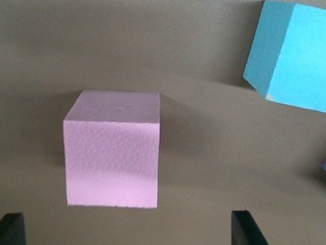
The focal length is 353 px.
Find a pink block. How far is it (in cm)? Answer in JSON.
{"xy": [112, 149], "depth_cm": 21.0}
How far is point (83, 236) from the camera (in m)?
0.305
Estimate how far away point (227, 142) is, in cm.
27.8
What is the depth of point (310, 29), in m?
0.197
